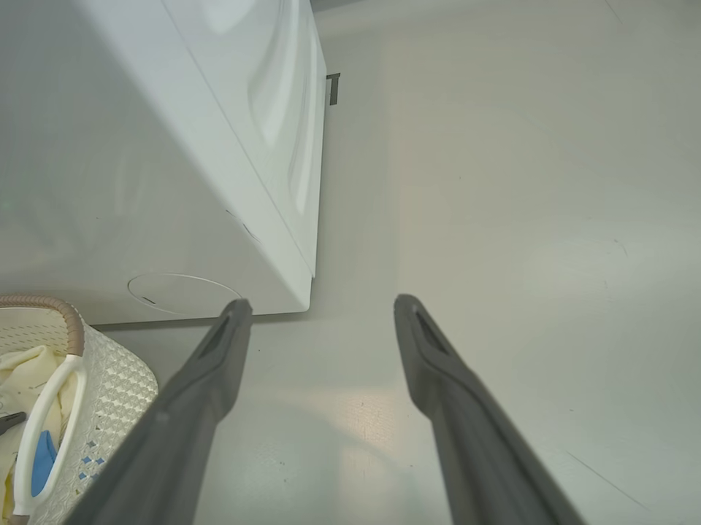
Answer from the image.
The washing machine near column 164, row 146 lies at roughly 17.7 centimetres from the camera.
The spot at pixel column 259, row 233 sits 27.0 centimetres from the camera.
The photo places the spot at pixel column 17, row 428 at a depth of 34.7 centimetres.
